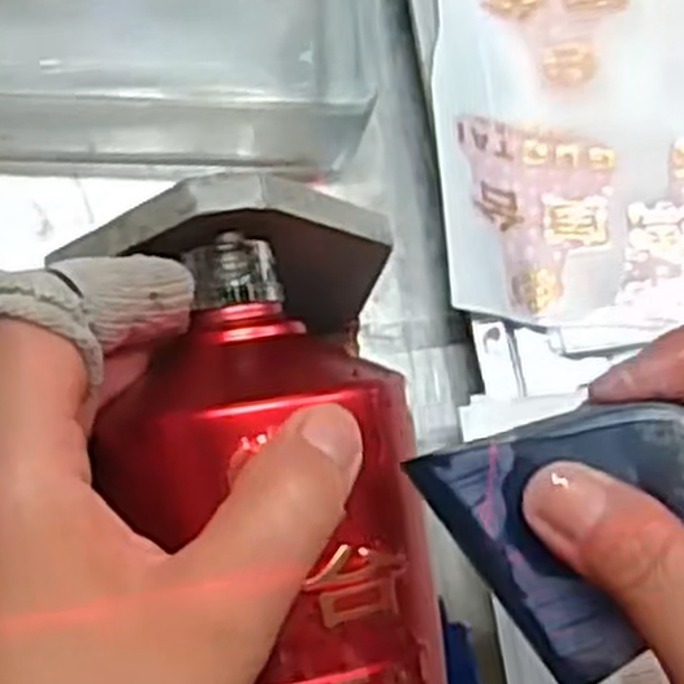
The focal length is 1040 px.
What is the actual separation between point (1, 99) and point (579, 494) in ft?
0.791

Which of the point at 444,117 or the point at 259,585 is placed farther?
the point at 444,117

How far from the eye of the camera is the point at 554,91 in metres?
0.418

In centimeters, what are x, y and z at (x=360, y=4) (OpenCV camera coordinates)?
(0.7, -12.6, 41.4)

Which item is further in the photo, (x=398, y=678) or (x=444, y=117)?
(x=444, y=117)

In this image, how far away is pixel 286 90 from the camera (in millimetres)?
371

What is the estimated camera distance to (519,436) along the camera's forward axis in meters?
0.230

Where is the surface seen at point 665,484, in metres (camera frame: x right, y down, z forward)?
(0.071, 0.031, 0.229)

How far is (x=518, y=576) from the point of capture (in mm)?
243

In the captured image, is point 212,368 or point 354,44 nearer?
point 212,368

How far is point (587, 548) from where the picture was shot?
0.220m

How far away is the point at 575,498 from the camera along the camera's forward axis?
0.729 feet

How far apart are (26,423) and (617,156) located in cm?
28.0

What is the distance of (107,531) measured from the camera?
0.210m

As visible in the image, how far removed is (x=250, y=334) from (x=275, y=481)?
0.062 m

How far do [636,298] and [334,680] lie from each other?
22.5 centimetres

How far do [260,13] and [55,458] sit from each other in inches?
8.27

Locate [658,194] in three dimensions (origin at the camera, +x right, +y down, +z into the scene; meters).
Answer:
(0.122, -0.056, 0.416)

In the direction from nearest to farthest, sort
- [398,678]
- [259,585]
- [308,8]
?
[259,585] < [398,678] < [308,8]

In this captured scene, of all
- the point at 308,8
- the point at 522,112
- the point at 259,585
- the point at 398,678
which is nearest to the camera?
the point at 259,585

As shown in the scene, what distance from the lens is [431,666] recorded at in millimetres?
267

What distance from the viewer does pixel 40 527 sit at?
202 millimetres
